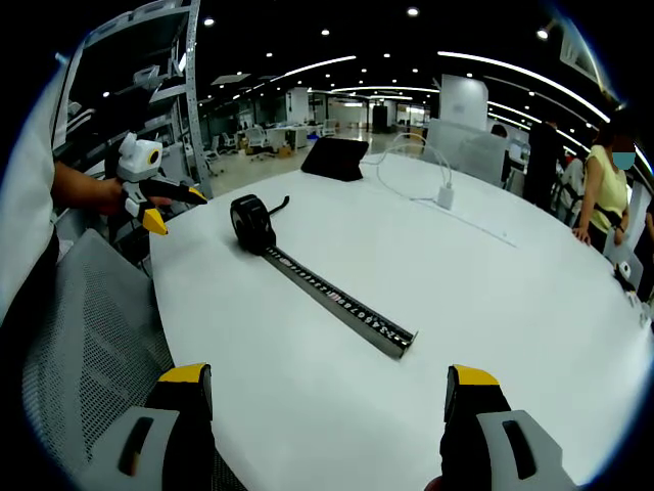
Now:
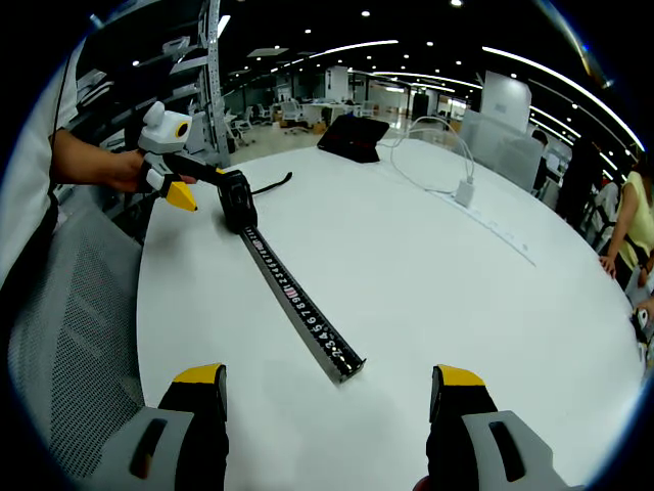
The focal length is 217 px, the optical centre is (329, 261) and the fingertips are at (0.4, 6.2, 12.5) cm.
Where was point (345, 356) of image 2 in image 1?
[399, 335]
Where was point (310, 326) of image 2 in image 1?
[362, 320]
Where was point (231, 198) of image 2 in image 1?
[252, 221]
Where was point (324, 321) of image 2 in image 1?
[372, 313]
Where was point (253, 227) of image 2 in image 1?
[274, 247]
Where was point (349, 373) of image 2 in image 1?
[406, 347]
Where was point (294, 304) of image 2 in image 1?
[342, 305]
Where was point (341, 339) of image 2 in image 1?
[391, 323]
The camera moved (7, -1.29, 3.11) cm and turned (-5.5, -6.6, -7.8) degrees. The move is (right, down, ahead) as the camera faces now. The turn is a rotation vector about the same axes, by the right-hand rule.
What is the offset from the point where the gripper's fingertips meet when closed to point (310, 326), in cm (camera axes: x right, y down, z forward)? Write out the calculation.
Same point in image 1: (362, 320)
Lens distortion: small
With the camera's turn undone = (362, 320) rotated by (5.5, 6.6, 7.8) degrees = (380, 305)
Shift in x = 380 - 310 = 70 px
Pixels from centre = 380 - 329 = 51 px
Depth = (focal length * move right - pixels from centre * move ahead) / shift = (217 * 7 - 51 * 3.11) / 70 = (1519 - 158.61) / 70 = 1360.39 / 70 = 19.4 cm
Right of the camera ≈ -1.8 cm
Down from the camera ≈ 6.1 cm
Offset = (right, down, depth) - fingertips = (-1.8, 6.1, 19.4) - (0.4, 6.2, 12.5) = (-2.2, -0.1, 6.9) cm
Between the fingers? no
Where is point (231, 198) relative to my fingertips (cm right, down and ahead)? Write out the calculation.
Same point in image 1: (252, 221)
Lens distortion: too large to triangulate
Estimated depth ≈ 27.6 cm
Right of the camera ≈ -13.8 cm
Down from the camera ≈ -8.8 cm
Offset = (right, down, depth) - fingertips = (-13.8, -8.8, 27.6) - (0.4, 6.2, 12.5) = (-14.2, -15.0, 15.1) cm
Between the fingers? no
